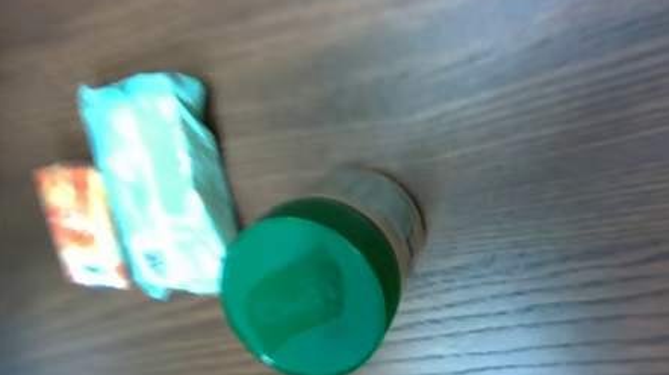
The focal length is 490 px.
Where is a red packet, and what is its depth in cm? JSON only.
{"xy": [67, 183], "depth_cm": 28.6}
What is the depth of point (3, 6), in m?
0.30
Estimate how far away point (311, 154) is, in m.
0.25
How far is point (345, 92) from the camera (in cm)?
22.9
